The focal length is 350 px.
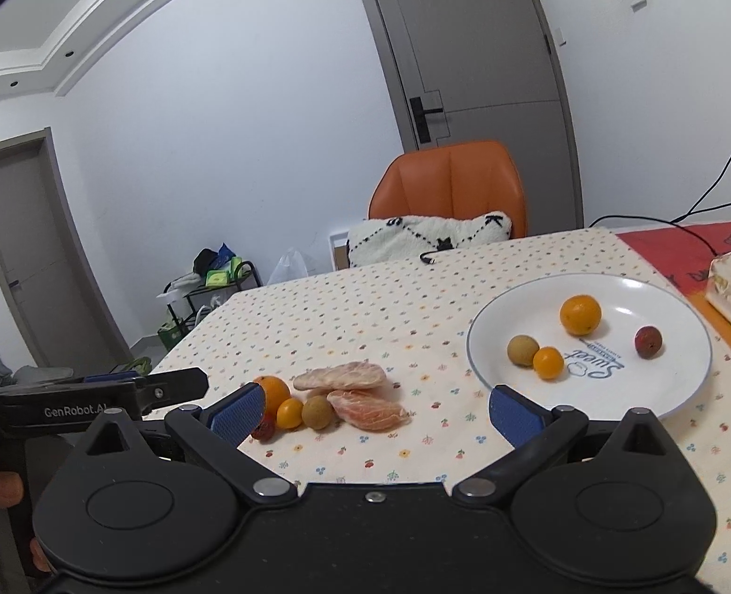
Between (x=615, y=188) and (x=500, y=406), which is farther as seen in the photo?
(x=615, y=188)

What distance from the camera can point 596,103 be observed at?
1082 millimetres

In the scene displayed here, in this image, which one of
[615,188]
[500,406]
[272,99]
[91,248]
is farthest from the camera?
[91,248]

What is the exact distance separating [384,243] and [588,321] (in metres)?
0.734

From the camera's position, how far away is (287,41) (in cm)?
147.2

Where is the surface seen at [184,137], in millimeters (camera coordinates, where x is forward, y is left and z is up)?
(1783, 1110, 973)

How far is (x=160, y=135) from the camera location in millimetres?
1785

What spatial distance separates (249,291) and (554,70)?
175.8 cm

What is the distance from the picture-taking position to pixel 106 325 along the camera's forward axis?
222.1 centimetres

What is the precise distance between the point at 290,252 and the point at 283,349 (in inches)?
55.79

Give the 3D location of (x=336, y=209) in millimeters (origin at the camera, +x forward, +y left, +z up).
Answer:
(1864, 158, 473)

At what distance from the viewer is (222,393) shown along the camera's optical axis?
365 millimetres

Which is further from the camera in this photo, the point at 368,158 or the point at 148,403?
the point at 368,158

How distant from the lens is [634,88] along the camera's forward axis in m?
0.767

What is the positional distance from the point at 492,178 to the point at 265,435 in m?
0.863

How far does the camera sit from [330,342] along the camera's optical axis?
411 mm

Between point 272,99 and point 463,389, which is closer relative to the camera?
point 463,389

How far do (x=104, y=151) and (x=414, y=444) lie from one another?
279.8 cm

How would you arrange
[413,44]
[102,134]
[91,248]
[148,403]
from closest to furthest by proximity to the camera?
[148,403], [413,44], [102,134], [91,248]

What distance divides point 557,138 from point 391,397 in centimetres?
176.8

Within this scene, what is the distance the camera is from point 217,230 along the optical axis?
202.2cm

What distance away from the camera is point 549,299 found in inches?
12.42

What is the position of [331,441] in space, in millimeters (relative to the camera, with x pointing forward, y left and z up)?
(265, 28, -116)
